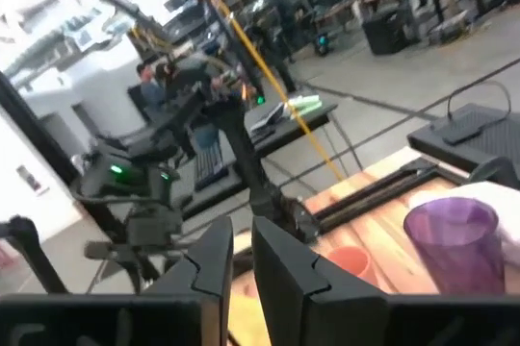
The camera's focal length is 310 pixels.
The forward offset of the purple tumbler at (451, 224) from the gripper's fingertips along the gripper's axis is 26cm.
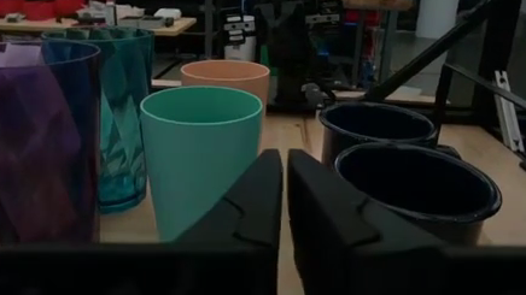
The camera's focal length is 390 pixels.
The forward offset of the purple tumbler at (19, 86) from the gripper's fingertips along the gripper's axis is 11cm.
